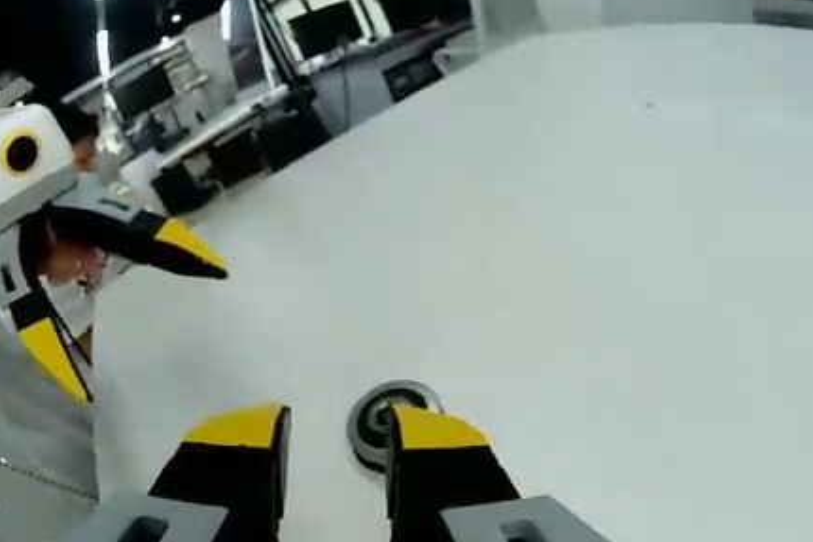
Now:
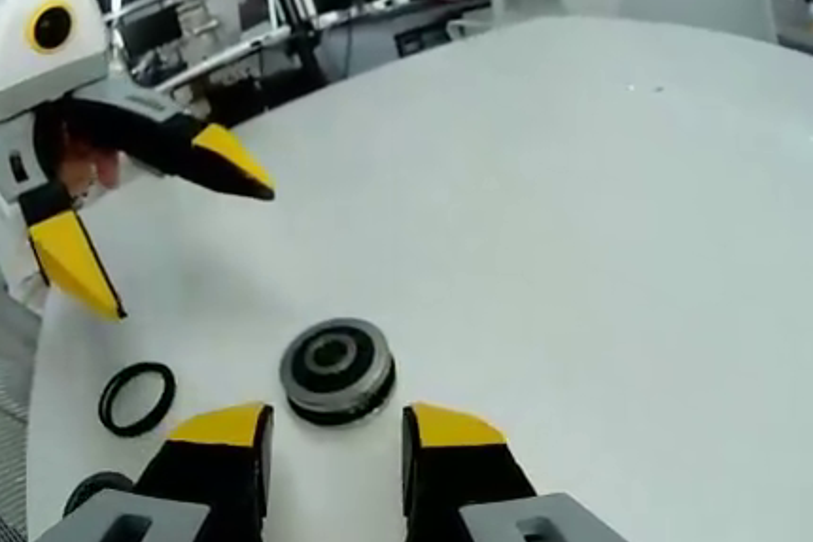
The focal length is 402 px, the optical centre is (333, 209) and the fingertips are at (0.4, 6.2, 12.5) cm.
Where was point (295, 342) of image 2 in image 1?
[354, 405]
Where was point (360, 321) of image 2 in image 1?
[408, 381]
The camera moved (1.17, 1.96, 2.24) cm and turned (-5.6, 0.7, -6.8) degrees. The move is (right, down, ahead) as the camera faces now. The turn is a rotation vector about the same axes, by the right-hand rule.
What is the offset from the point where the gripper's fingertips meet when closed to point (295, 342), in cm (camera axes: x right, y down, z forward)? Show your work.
Same point in image 1: (354, 405)
Lens distortion: noticeable, but triangulation still works here
Corrected for the turn = (354, 405) rotated by (5.6, -0.7, 6.8) degrees = (328, 359)
Parallax in x = 328 - 295 = 33 px
Pixels from centre = 328 - 333 = -5 px
Depth = (focal length · move right - pixels from centre · move ahead) / parallax = (402 · 1.17 - (-5) · 2.24) / 33 = (470.34 - (-11.2)) / 33 = 481.54 / 33 = 14.6 cm
Right of the camera ≈ -1.4 cm
Down from the camera ≈ 5.1 cm
From the fingertips = (right, down, depth) - fingertips = (-1.4, 5.1, 14.6) - (0.4, 6.2, 12.5) = (-1.8, -1.1, 2.1) cm
Between the fingers? no
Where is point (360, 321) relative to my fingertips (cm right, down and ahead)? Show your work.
Same point in image 1: (408, 381)
Lens distortion: too large to triangulate
Depth ≈ 15.0 cm
Right of the camera = (x - centre x) · depth / focal length = (360 - 333) · 15.0 / 402 = 1.0 cm
Down from the camera = (y - centre y) · depth / focal length = (321 - 209) · 15.0 / 402 = 4.2 cm
From the fingertips = (right, down, depth) - fingertips = (1.0, 4.2, 15.0) - (0.4, 6.2, 12.5) = (0.6, -2.0, 2.5) cm
Between the fingers? no
